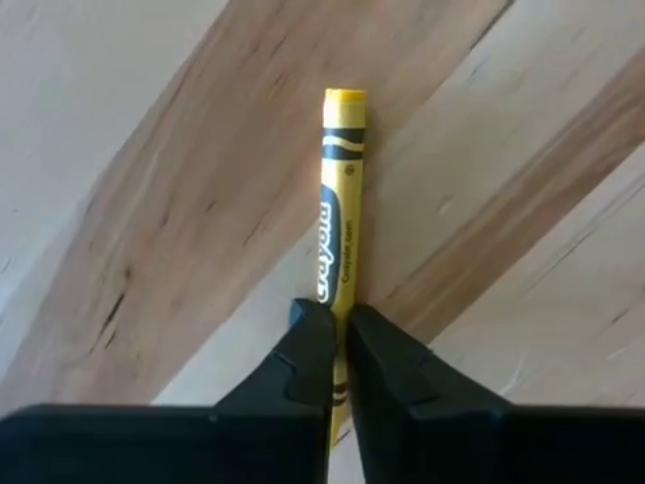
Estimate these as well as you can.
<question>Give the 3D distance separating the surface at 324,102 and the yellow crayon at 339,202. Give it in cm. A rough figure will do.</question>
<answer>2 cm</answer>
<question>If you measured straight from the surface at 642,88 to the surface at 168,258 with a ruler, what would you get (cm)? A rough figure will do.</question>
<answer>10 cm</answer>
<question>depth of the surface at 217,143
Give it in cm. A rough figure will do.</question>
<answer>9 cm</answer>
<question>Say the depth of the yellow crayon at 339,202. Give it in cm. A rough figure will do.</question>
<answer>9 cm</answer>
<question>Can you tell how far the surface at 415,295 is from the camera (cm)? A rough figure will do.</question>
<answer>10 cm</answer>
